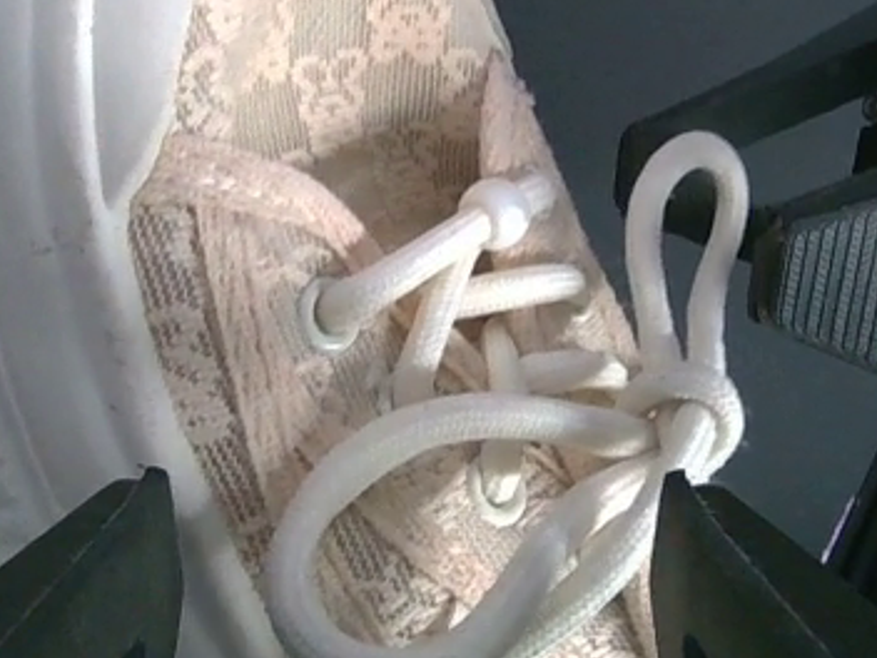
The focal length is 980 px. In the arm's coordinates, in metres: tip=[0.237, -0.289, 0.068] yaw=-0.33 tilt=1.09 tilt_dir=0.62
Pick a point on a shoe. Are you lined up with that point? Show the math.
Shoe: pixel (210, 208)
Going straight down, the gripper lands at: (321, 538)
Error right in the image: about -0.017 m
Error up in the image: about 0.033 m
Image right, in the arm's axes = (cos(yaw), sin(yaw)) = (cos(-0.33), sin(-0.33)) = (0.946, -0.324)
Image up, in the arm's axes = (-sin(yaw), cos(yaw)) = (0.324, 0.946)
Move = error right * image right + error up * image up = -0.017 * (0.946, -0.324) + 0.033 * (0.324, 0.946) = (-0.005, 0.037) m
Goal = tip + move = (0.237, -0.289) + (-0.005, 0.037) = (0.232, -0.252) m
Distance to move = sqrt((-0.005)^2 + 0.037^2) = 0.037 m
Lined up (within 0.02 m)? 0.037 >= 0.02, so no
